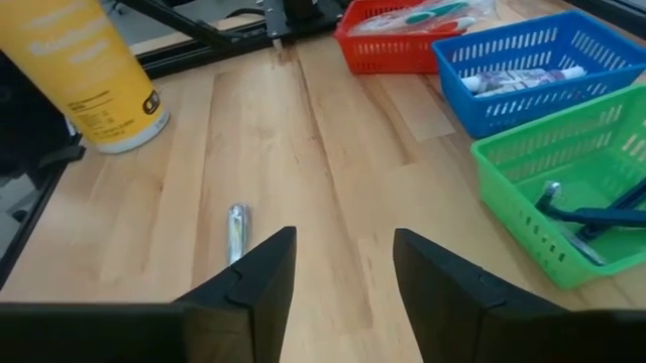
* **L/R offset from the gripper to the small silvery tube at [235, 227] (centimetres):** left by 9
* **gripper approach offset of the small silvery tube at [235, 227] (centimetres):** 17
